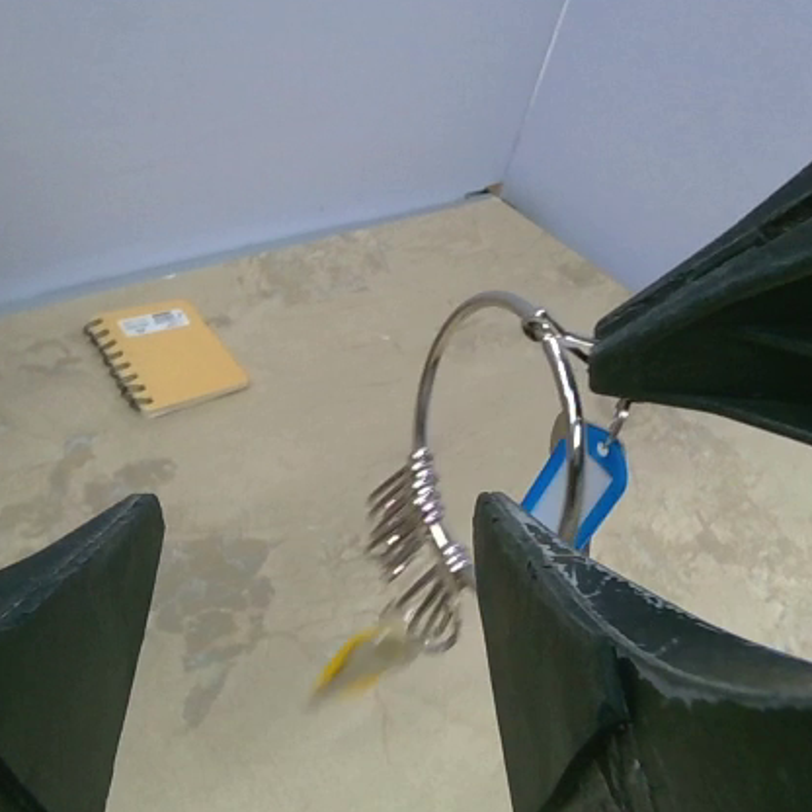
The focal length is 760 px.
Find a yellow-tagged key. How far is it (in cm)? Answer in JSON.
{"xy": [383, 649], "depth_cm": 41.8}
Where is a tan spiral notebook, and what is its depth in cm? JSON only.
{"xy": [166, 362], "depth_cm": 53.8}
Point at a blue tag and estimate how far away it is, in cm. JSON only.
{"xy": [606, 455], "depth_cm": 19.4}
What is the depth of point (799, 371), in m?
0.155
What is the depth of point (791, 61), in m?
0.626
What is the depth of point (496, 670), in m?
0.125
